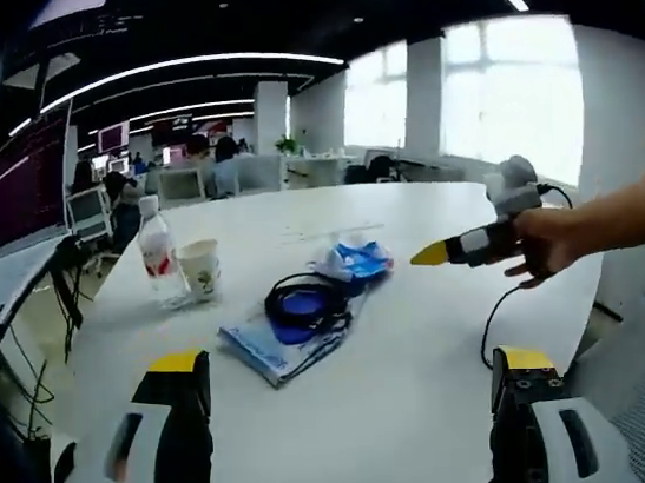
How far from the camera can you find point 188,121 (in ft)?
8.804

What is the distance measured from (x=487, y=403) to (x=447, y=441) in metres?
0.067

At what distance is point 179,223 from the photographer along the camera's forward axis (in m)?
0.761

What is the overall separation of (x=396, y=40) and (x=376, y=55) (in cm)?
54.6

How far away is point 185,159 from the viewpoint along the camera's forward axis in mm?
1826

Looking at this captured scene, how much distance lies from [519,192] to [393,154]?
3228mm

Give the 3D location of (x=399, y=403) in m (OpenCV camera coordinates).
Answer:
(0.073, 0.161, 0.202)

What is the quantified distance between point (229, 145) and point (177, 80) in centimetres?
366.5

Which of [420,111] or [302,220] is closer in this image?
[302,220]

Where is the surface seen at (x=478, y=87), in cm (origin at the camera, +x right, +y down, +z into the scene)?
(166.6, -173.0, 197.2)

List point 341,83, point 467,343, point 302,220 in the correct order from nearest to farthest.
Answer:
point 467,343 < point 302,220 < point 341,83

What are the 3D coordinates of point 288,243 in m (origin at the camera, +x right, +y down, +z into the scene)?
(-0.080, 0.004, 0.583)

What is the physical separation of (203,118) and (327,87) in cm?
318.9

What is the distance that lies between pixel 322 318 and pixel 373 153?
3104 mm

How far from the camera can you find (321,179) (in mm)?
3844

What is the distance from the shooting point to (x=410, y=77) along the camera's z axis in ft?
8.978

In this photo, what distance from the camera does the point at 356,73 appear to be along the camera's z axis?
385.3 cm

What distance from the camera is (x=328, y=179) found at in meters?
3.629

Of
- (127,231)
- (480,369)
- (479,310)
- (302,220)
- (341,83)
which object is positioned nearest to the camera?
(480,369)

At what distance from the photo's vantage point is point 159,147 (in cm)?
265.2

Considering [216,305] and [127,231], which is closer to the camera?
[216,305]

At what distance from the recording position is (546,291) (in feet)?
1.122
